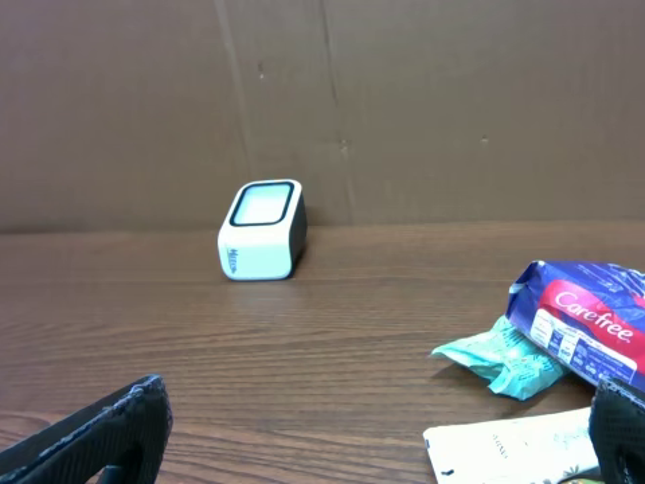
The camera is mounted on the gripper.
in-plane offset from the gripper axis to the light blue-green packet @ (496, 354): Right 0.09 m, down 0.15 m.
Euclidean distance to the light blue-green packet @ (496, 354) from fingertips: 0.26 m.
